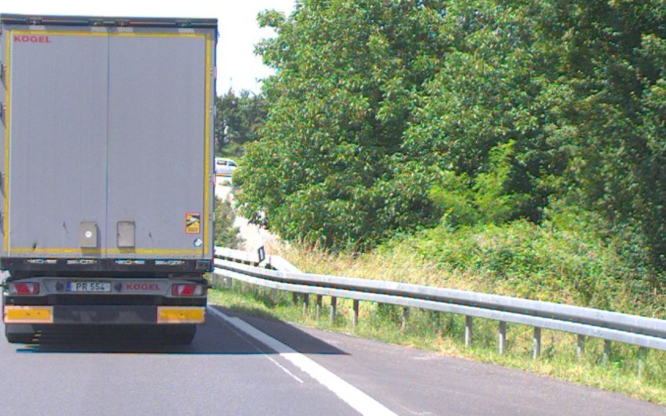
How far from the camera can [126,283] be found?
113ft

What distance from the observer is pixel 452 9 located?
253 ft

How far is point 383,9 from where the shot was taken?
250 feet

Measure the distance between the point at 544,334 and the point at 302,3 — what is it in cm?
4474

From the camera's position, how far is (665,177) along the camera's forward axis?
3964cm

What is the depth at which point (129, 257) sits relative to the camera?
35016 mm

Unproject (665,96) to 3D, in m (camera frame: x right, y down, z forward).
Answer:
(4.64, -1.55, 38.21)

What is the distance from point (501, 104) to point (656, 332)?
44.0 m

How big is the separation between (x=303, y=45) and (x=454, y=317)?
4359cm

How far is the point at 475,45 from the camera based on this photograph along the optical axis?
74.3 meters

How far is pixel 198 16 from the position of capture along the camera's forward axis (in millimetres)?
31552

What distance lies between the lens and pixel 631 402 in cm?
2371

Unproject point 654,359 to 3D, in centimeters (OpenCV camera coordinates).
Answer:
(341, 160, 2903)

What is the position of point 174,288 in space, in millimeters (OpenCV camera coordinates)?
(-1901, 956, 32691)

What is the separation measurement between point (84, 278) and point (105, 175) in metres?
1.50

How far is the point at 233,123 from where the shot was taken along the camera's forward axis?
104ft
